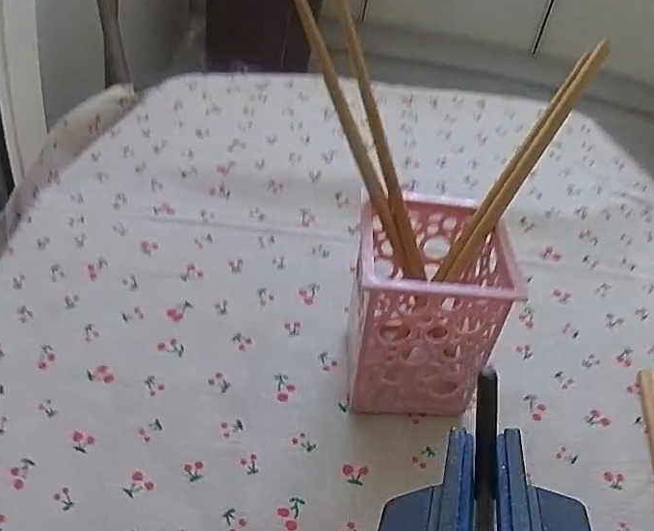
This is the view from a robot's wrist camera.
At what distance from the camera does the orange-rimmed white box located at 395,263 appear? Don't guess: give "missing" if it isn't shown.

missing

Locate the worktop with one point. Don't guess: give "missing" if it isn't shown.

104,347

